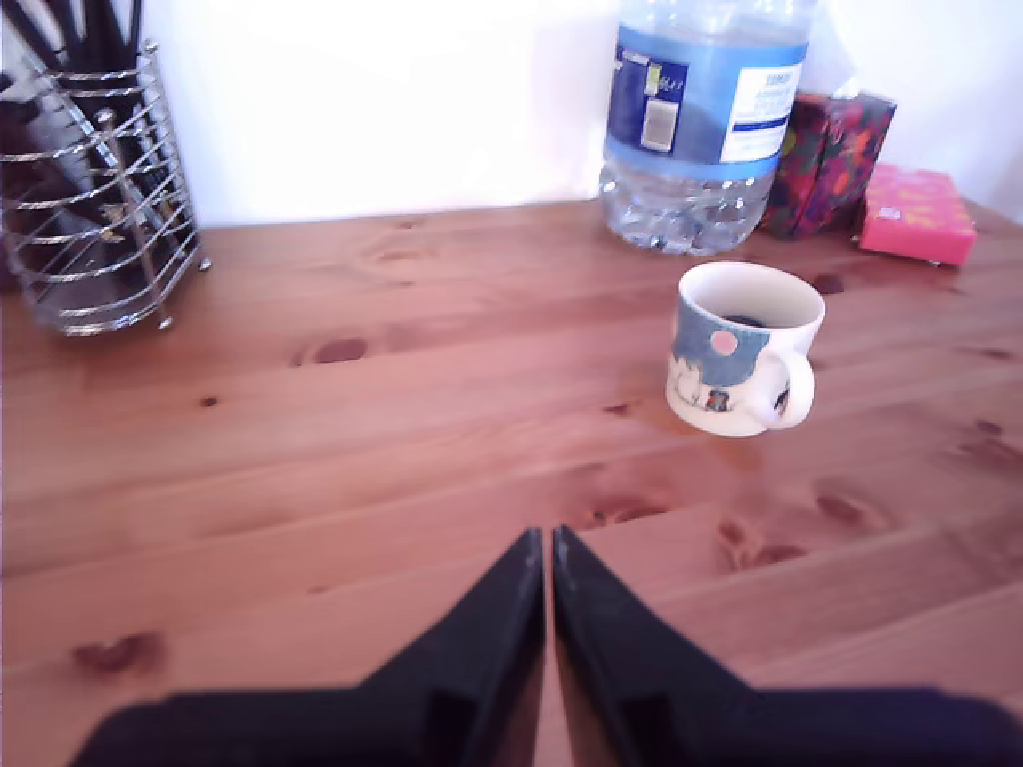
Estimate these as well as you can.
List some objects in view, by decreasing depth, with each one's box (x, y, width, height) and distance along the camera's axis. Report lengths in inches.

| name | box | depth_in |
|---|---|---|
| pink box | [860, 163, 115, 102] | 26.2 |
| dark floral tissue box | [759, 93, 136, 143] | 25.1 |
| large plastic water bottle | [599, 0, 218, 256] | 21.7 |
| metal wire utensil holder | [0, 42, 211, 294] | 18.9 |
| white ceramic mug | [667, 262, 158, 174] | 16.1 |

